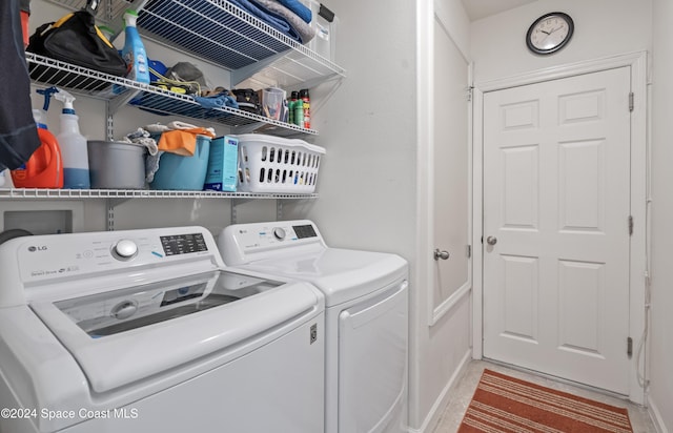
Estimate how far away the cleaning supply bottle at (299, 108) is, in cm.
192.0
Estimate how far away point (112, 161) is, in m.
1.093
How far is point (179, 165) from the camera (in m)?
1.314
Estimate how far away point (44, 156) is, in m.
0.945
